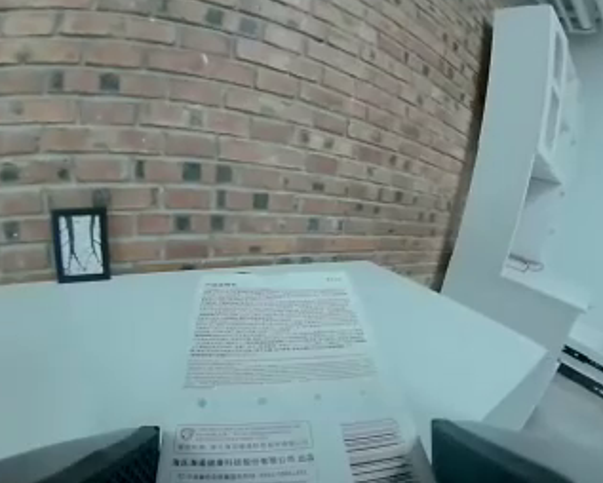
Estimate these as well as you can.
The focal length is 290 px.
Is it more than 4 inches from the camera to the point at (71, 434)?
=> yes
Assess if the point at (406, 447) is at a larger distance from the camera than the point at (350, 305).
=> no
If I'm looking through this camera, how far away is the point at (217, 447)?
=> 3.0 inches
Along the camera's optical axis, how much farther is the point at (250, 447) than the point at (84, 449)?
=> 0.9 inches
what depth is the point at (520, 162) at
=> 38.9 inches
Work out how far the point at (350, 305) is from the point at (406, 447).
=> 2.5 inches
